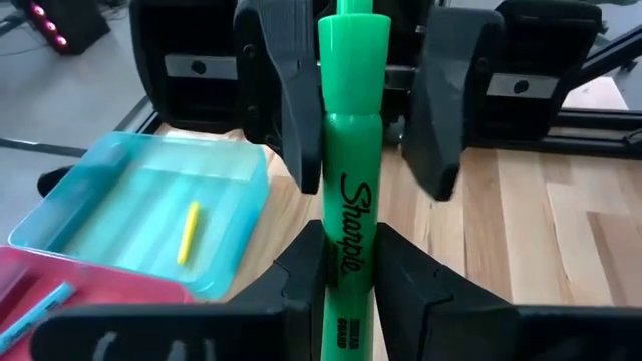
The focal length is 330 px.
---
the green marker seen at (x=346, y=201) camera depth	3.4in
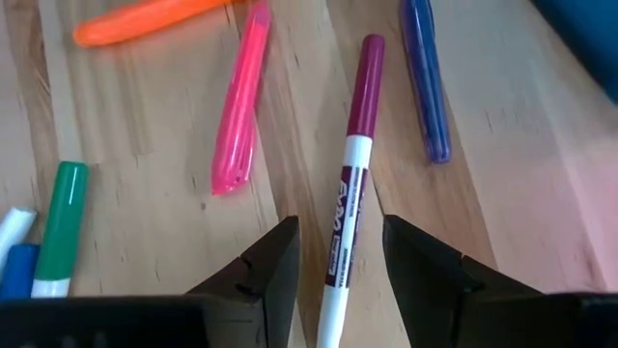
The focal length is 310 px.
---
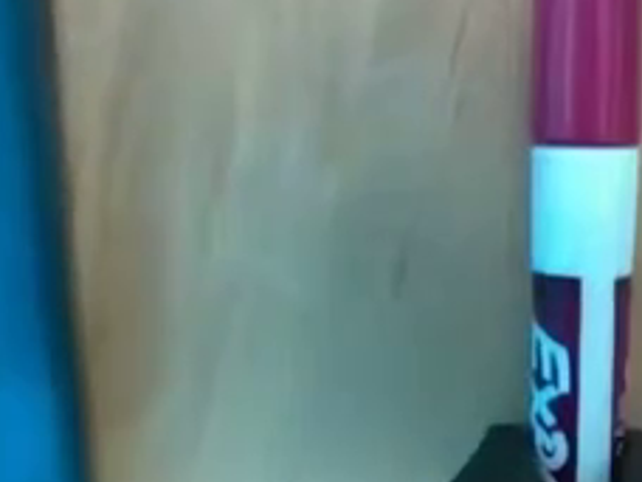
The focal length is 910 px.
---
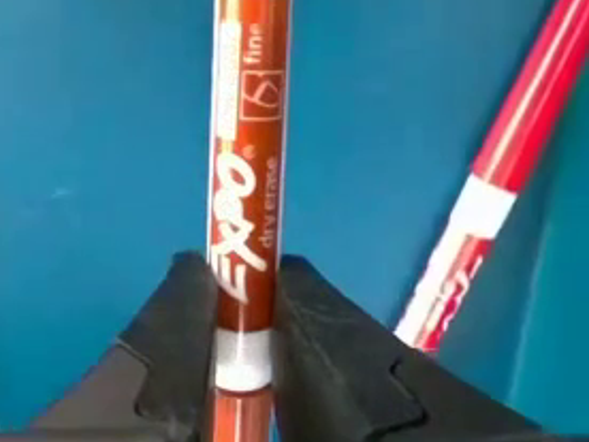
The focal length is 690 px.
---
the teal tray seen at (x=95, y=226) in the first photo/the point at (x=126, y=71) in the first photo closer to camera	The teal tray seen at (x=95, y=226) in the first photo
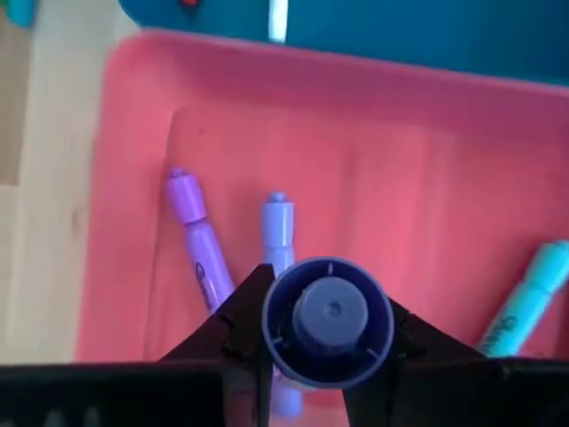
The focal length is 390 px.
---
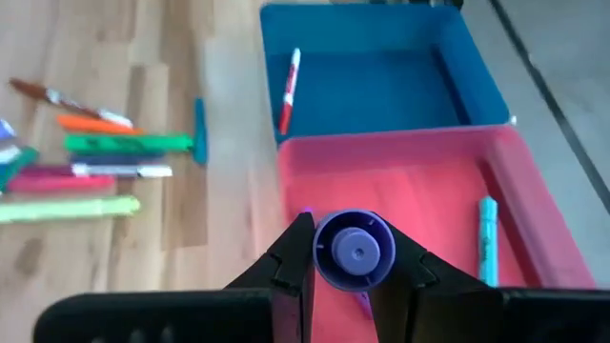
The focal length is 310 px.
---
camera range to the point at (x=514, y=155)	12.8in
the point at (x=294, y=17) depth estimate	14.6in
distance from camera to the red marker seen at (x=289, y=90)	14.6in
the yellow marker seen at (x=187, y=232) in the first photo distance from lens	16.0in
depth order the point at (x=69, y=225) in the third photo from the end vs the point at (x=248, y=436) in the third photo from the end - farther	The point at (x=69, y=225) in the third photo from the end
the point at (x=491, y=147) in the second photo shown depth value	5.6in
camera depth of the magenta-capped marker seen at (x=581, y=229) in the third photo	3.2in
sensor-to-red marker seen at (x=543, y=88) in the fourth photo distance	6.2in
